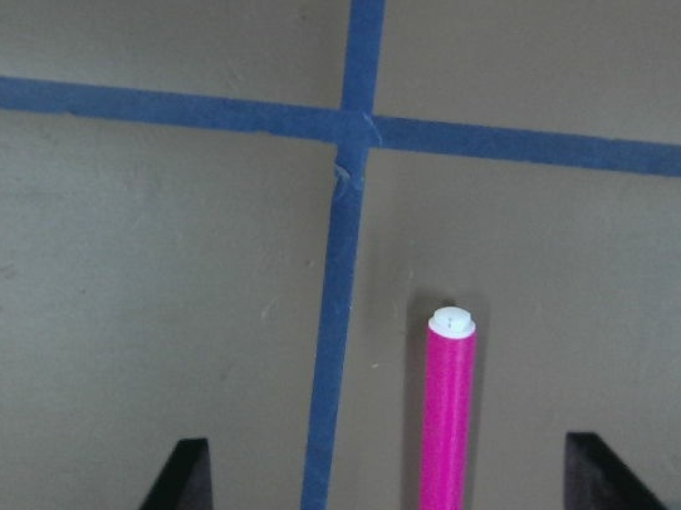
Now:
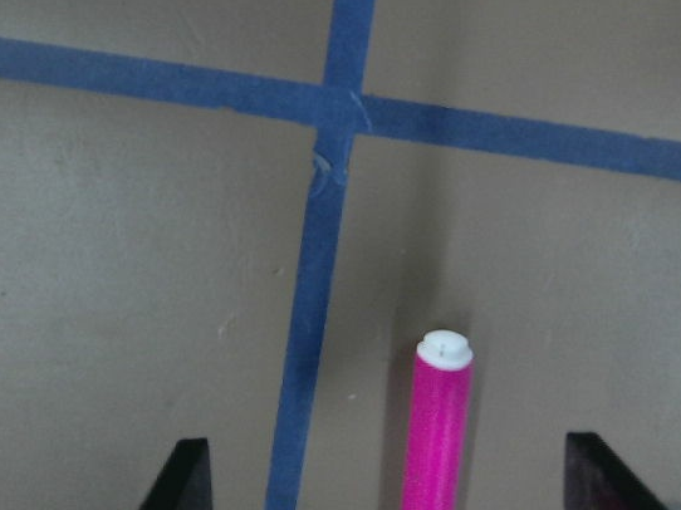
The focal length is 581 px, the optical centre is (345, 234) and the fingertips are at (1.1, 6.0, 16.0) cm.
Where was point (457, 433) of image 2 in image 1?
[465, 391]
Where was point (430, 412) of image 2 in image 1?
[442, 374]
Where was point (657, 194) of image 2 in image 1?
[624, 185]
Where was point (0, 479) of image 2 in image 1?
[82, 447]
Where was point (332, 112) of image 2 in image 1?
[349, 131]
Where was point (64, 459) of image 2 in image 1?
[136, 427]
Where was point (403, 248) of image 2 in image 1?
[413, 239]
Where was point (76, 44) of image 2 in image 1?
[138, 86]
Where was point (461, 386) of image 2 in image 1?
[467, 352]
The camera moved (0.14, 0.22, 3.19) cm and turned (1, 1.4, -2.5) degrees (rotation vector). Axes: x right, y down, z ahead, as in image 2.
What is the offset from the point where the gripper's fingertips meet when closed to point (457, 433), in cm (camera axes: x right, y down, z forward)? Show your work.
Same point in image 1: (465, 391)
Lens distortion: small
Without the rotation = (465, 391) rotated by (-1, -1.4, 2.5) degrees = (444, 406)
Disparity in y = 406 − 433 = -27 px
Pixels from centre = 406 − 234 = 172 px
Depth = (focal length × move down − pixels from centre × move ahead) / disparity = (581 × 0.22 − 172 × 3.19) / (-27) = (127.82 − 548.68) / (-27) = -420.86 / (-27) = 15.6 cm
Right of the camera = (x − centre x) × depth / focal length = (457 − 345) × 15.6 / 581 = 3.0 cm
Down from the camera = (y − centre y) × depth / focal length = (433 − 234) × 15.6 / 581 = 5.3 cm
From the fingertips = (right, down, depth) − fingertips = (3.0, 5.3, 15.6) − (1.1, 6.0, 16.0) = (1.9, -0.7, -0.4) cm
Between the fingers? yes
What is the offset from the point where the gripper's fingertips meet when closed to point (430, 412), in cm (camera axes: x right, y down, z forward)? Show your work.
Same point in image 1: (442, 374)
Lens distortion: small
Without the rotation = (442, 374) rotated by (-1, -1.4, 2.5) degrees = (421, 388)
Disparity in y = 388 − 412 = -24 px
Pixels from centre = 388 − 234 = 154 px
Depth = (focal length × move down − pixels from centre × move ahead) / disparity = (581 × 0.22 − 154 × 3.19) / (-24) = (127.82 − 491.26) / (-24) = -363.44 / (-24) = 15.1 cm
Right of the camera = (x − centre x) × depth / focal length = (430 − 345) × 15.1 / 581 = 2.2 cm
Down from the camera = (y − centre y) × depth / focal length = (412 − 234) × 15.1 / 581 = 4.6 cm
From the fingertips = (right, down, depth) − fingertips = (2.2, 4.6, 15.1) − (1.1, 6.0, 16.0) = (1.1, -1.4, -0.9) cm
Between the fingers? maybe
